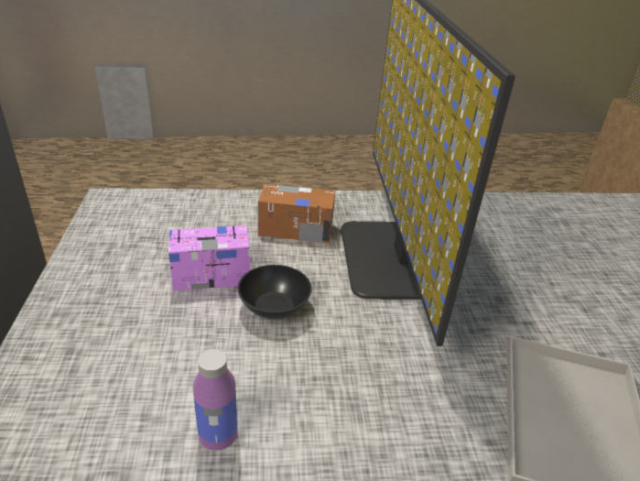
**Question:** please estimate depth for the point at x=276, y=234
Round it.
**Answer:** 0.97m

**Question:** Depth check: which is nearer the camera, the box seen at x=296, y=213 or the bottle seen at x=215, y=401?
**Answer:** the bottle

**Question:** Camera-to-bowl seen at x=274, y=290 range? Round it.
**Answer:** 0.84m

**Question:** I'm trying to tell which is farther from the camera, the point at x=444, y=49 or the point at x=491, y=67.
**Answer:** the point at x=444, y=49

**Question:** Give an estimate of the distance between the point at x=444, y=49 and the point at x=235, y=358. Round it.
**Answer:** 0.49m

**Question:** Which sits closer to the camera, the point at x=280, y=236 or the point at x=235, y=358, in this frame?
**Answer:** the point at x=235, y=358

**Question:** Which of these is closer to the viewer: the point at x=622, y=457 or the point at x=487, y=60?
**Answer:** the point at x=487, y=60

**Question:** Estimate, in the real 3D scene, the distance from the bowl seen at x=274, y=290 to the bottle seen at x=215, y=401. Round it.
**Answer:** 0.30m

